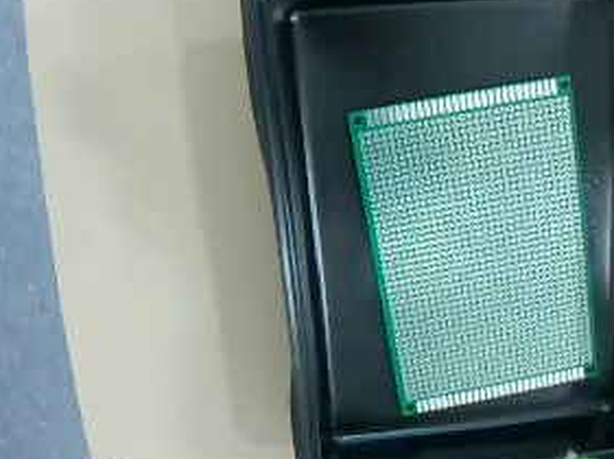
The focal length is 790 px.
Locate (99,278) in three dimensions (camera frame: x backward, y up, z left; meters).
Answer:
(-0.286, -0.018, 0.077)

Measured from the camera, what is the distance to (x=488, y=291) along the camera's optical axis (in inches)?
11.23

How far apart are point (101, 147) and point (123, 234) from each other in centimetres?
3.3

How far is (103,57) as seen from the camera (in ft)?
0.86

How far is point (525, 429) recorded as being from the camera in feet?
0.97

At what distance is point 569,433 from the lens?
0.29m

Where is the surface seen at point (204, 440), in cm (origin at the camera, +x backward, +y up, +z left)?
(-30.6, -8.4, 4.2)

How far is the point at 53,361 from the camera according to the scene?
1259mm

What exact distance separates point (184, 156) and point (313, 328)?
0.246 feet

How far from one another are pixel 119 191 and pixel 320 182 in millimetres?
72

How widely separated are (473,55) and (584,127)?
0.160 feet

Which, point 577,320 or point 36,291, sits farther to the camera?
point 36,291

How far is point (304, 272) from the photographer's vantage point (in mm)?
259

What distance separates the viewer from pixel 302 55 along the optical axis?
0.26 m

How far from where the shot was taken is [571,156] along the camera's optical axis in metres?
0.27

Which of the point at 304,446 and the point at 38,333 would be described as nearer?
the point at 304,446

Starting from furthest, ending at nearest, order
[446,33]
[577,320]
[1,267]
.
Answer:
[1,267] > [577,320] > [446,33]

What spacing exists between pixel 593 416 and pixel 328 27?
0.18 meters

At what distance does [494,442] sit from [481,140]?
11.6 cm

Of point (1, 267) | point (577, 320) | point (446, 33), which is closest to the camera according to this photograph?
point (446, 33)

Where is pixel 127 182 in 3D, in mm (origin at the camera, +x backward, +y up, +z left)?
(-276, 17, 64)

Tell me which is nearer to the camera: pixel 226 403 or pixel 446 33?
pixel 446 33

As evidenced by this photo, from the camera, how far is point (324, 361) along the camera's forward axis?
0.29 meters
